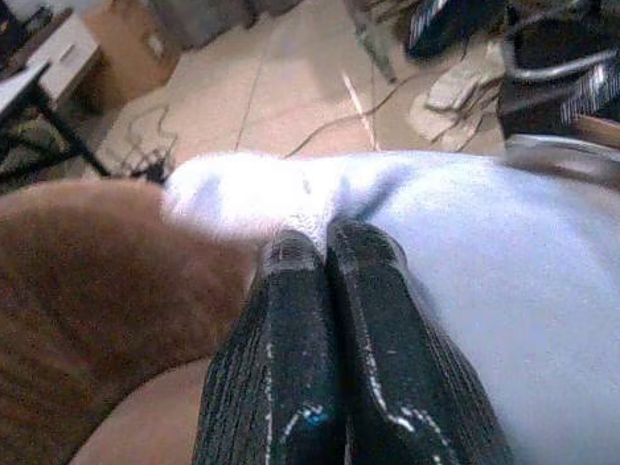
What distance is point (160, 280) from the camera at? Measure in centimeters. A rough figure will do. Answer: The camera is 73 cm from point (160, 280).
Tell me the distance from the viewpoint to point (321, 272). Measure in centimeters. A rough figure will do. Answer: Roughly 8 cm.
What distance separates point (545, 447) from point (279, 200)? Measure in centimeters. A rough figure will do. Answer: roughly 6 cm
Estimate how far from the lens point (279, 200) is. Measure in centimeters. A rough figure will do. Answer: 11 cm, roughly.
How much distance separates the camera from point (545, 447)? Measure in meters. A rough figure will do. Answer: Roughly 0.09 m.
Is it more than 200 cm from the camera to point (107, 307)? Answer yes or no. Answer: No
